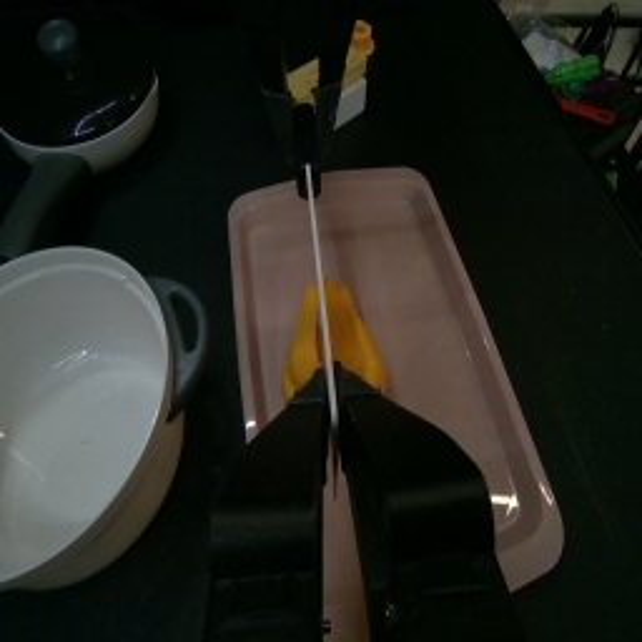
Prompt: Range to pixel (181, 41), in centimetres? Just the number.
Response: 40.0

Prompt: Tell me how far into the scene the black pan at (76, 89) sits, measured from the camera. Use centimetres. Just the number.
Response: 29.8

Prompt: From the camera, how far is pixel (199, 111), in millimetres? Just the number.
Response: 354

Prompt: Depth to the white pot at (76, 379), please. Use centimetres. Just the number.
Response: 23.0

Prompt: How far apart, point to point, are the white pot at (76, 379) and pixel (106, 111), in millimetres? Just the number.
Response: 162

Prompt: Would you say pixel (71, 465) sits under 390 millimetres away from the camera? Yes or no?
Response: yes

